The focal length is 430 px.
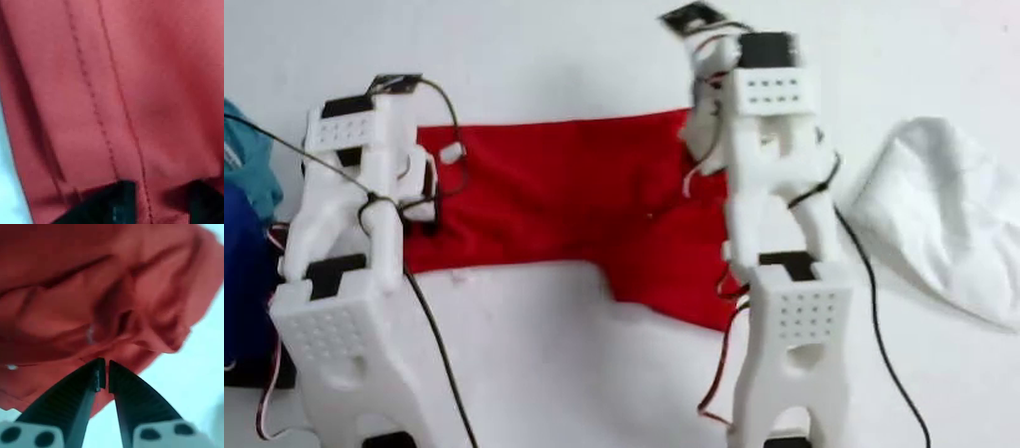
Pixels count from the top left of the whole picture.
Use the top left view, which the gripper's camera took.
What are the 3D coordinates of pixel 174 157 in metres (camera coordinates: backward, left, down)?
(-0.117, -0.017, 0.013)

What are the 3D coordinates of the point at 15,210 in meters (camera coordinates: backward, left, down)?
(-0.129, 0.029, 0.029)

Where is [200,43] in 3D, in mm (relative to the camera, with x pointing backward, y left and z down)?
(-101, -21, -16)

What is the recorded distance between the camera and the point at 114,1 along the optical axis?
0.099 metres

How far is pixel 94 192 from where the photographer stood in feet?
0.397

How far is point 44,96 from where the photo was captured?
107 millimetres

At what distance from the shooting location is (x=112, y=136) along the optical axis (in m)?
0.112

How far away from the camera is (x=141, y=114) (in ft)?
0.364

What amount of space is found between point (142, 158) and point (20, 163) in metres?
0.033

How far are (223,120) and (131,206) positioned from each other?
0.035 meters

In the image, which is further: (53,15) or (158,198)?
(158,198)

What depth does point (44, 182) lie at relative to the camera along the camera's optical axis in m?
0.120

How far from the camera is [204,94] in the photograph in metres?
0.108

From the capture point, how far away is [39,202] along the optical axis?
0.123 meters

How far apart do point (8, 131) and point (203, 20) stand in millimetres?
56

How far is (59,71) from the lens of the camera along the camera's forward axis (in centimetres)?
10.5

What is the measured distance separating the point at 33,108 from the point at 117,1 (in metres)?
0.034
